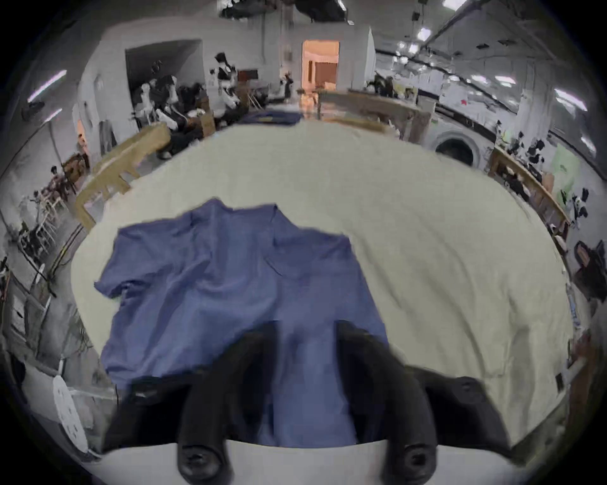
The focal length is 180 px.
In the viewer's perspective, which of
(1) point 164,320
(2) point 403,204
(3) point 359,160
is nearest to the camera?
(1) point 164,320

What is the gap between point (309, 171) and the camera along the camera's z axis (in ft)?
1.256

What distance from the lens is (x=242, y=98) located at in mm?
3094

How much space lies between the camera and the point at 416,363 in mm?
149

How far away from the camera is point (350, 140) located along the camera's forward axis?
0.576 meters

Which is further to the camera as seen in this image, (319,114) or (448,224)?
(319,114)

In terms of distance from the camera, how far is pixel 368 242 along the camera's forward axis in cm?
25.7

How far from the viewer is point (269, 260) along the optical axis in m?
0.227

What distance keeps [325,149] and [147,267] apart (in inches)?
20.27

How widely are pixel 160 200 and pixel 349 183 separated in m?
0.422

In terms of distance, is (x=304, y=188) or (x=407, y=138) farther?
(x=407, y=138)

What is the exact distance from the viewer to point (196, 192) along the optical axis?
0.327 m

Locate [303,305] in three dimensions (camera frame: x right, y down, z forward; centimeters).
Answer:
(-0.1, 7.0, 19.3)

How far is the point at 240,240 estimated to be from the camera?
24.1cm

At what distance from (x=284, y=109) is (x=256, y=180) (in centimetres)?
358.5

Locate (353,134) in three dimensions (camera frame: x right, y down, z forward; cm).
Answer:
(20.6, -44.6, 63.9)

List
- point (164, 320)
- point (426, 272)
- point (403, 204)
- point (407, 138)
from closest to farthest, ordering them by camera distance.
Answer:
point (164, 320)
point (426, 272)
point (403, 204)
point (407, 138)

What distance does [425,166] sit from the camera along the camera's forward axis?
19.38 inches

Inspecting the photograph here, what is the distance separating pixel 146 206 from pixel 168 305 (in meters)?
0.287

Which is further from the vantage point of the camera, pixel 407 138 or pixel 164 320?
pixel 407 138

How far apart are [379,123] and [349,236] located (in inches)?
72.53

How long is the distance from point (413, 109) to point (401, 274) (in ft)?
4.600

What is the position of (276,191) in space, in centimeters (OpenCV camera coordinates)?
(-5.2, -9.8, 32.9)
